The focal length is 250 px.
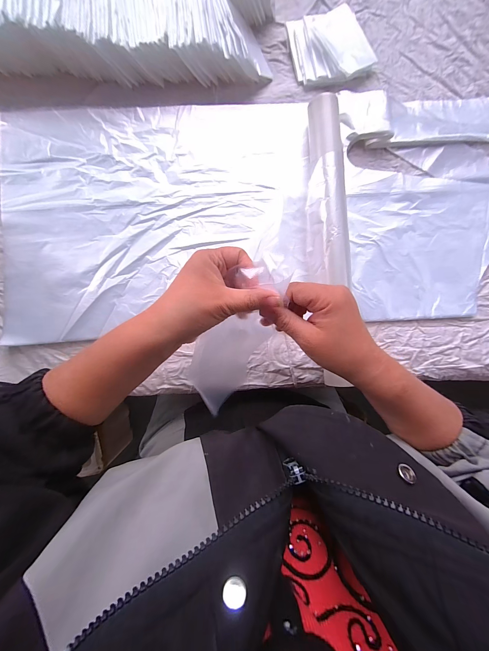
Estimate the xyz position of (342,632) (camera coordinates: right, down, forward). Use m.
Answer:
(0.053, 0.167, 0.138)

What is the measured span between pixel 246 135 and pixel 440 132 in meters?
0.264

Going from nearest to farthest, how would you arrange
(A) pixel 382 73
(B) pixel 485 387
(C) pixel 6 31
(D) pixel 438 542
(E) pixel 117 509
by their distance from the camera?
(D) pixel 438 542
(E) pixel 117 509
(C) pixel 6 31
(A) pixel 382 73
(B) pixel 485 387

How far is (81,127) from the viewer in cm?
33.7

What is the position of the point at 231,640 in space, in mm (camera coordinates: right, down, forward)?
(-5, 127, 102)

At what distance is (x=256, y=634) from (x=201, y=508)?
7.7 centimetres

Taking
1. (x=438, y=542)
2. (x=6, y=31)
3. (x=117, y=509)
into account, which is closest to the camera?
(x=438, y=542)

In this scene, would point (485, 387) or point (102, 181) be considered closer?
point (102, 181)

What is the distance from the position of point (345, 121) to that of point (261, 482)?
433mm

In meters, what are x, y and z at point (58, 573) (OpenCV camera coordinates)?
(-0.098, 0.131, 0.134)

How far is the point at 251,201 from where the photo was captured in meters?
0.346

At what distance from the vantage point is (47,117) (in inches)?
13.19

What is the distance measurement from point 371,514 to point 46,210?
0.458 metres

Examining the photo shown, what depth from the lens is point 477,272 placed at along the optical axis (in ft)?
1.131

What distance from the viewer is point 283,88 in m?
0.360

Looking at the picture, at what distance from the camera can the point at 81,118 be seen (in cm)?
33.9

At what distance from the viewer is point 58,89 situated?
34.7 centimetres

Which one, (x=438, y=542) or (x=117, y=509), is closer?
(x=438, y=542)

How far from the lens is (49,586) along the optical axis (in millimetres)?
128

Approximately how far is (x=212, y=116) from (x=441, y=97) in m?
0.329

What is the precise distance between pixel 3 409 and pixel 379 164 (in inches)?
19.70

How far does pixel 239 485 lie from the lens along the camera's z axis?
195 mm

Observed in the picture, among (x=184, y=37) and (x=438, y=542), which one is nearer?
(x=438, y=542)
